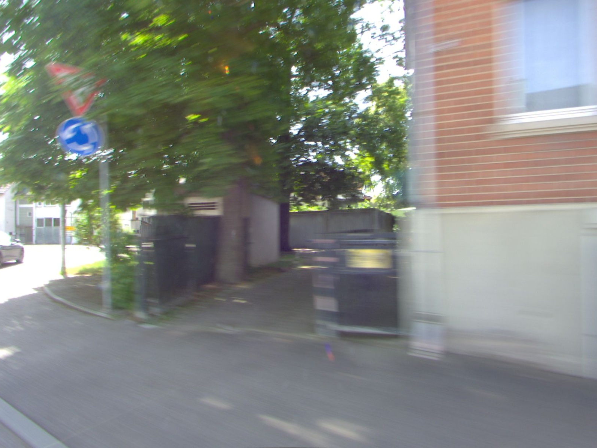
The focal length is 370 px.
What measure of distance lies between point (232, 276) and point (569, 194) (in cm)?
580

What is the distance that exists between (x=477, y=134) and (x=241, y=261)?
17.3ft

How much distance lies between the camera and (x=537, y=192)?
3.76 m

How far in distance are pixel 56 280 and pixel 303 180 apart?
12.4m

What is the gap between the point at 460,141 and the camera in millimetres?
3977

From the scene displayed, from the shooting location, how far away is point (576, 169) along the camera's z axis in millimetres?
3645

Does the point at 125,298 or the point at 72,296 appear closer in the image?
the point at 125,298

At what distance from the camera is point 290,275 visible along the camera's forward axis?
9.45 m

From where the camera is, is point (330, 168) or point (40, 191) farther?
point (330, 168)

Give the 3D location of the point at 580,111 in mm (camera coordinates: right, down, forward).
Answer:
(2879, -1098, 3846)

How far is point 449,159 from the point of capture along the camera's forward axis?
13.1 ft

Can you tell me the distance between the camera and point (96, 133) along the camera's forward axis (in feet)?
19.4

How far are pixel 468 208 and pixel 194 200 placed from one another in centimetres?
862

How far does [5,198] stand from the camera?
147 feet

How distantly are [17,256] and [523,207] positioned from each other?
19680mm

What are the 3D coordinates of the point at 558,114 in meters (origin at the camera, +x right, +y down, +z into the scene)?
(2.68, -1.08, 3.89)

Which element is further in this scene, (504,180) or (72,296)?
(72,296)

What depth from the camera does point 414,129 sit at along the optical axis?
412 cm

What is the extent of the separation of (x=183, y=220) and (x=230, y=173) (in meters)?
1.26

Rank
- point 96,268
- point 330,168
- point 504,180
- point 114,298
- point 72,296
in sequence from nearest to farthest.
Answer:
point 504,180
point 114,298
point 72,296
point 96,268
point 330,168

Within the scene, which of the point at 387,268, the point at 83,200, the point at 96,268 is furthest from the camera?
the point at 96,268

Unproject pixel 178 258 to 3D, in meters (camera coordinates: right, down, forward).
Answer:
(-2.09, 0.59, 6.32)

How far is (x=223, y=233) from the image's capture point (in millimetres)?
7809
